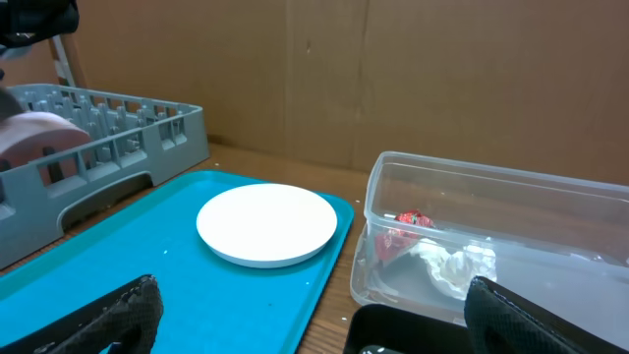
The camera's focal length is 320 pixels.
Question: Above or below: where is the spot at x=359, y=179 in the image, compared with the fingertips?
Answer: above

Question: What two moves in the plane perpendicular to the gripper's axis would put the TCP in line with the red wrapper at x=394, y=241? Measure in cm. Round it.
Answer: right by 8 cm; down by 11 cm

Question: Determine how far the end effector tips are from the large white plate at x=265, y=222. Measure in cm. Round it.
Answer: 36 cm

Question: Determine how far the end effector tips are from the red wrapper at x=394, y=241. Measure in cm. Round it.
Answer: 22 cm

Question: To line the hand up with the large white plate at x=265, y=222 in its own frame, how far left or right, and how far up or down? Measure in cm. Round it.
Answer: left by 7 cm; down by 17 cm

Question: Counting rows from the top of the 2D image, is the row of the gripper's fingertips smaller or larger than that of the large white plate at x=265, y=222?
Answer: larger

